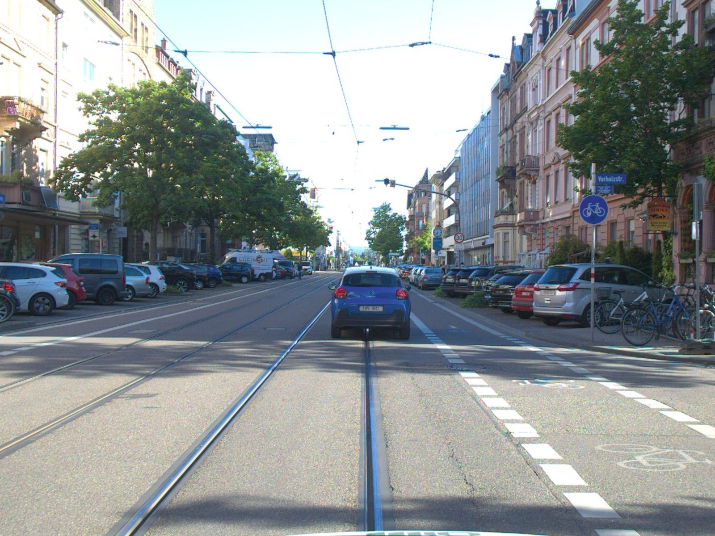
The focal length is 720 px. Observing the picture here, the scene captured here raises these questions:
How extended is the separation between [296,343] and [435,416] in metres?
7.66

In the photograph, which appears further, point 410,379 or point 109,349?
point 109,349

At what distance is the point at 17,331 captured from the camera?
1737 centimetres

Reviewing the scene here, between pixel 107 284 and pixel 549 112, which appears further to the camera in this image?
pixel 549 112

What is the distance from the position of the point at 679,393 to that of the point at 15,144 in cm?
3530

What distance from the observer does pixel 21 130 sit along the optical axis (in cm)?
3626

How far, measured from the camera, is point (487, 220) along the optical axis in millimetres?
74507

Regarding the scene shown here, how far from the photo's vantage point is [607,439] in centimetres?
651

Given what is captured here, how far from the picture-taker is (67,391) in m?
8.87

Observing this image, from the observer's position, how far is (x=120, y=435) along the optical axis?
21.7 feet

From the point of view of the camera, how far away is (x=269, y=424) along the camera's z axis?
23.1 feet

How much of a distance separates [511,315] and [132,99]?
840 inches

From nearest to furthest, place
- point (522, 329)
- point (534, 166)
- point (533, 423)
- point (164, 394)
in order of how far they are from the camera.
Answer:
point (533, 423)
point (164, 394)
point (522, 329)
point (534, 166)

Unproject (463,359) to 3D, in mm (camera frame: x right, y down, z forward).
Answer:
(1760, 1443, 11894)

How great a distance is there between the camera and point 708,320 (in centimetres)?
1419

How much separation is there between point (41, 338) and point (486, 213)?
210ft

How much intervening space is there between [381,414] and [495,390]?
6.77 feet

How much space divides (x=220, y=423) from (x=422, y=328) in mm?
11690

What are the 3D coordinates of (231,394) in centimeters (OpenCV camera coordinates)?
(-149, 143, 864)

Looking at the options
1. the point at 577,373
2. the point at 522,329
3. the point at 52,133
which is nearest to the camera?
the point at 577,373

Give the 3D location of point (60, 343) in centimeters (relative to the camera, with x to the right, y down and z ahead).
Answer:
(-576, 139, 1428)

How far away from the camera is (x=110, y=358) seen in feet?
39.1

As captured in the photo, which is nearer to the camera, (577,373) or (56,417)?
(56,417)
